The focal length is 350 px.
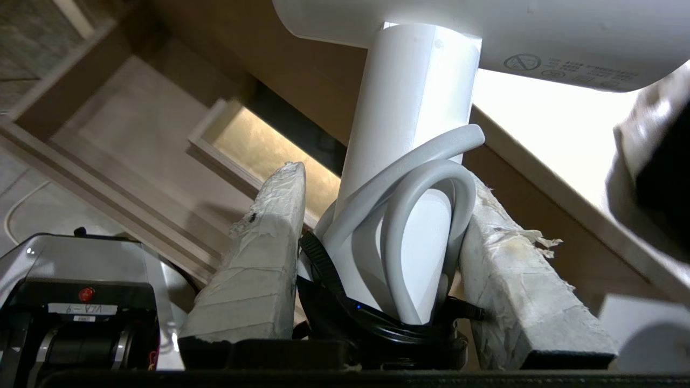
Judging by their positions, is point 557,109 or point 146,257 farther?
point 146,257

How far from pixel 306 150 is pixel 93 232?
0.580 m

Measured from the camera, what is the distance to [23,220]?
2.736 feet

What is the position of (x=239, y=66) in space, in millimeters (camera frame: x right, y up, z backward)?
(-211, 251, -675)

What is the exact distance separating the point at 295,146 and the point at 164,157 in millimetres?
284

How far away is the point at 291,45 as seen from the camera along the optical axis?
1.506 feet

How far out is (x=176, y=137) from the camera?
74.1 centimetres

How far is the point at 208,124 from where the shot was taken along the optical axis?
69.0cm

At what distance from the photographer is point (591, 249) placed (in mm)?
442

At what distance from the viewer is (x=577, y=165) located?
1.271ft

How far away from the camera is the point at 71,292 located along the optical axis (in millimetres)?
640

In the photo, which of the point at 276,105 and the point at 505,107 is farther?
the point at 276,105

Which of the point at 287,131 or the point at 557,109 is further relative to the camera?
the point at 287,131

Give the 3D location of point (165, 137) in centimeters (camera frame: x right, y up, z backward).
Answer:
(-38.8, 12.4, -73.6)

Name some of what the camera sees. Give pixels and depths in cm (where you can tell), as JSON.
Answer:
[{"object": "drawer", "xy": [124, 124], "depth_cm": 71.9}, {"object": "looped white cord", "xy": [426, 177]}, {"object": "white hair dryer", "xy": [414, 108]}]

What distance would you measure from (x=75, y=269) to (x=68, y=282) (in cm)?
2.8

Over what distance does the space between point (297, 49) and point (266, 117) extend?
390mm

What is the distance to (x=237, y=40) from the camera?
545 mm
